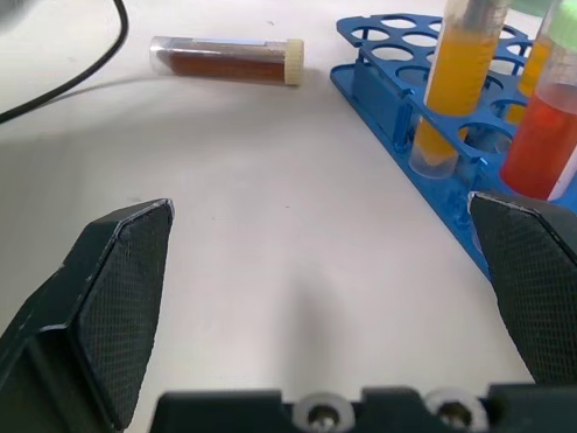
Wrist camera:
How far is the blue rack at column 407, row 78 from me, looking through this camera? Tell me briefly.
About 27.6 cm from the camera.
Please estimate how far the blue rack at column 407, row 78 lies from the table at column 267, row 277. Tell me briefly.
About 15.4 cm apart.
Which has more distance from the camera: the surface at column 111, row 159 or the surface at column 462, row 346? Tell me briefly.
The surface at column 111, row 159, it's more distant.
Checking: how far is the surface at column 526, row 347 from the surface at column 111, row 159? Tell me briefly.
Just about 23.9 cm.
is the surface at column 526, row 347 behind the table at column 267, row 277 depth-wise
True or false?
False.
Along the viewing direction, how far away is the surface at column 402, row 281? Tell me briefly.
Roughly 20.7 cm from the viewpoint.
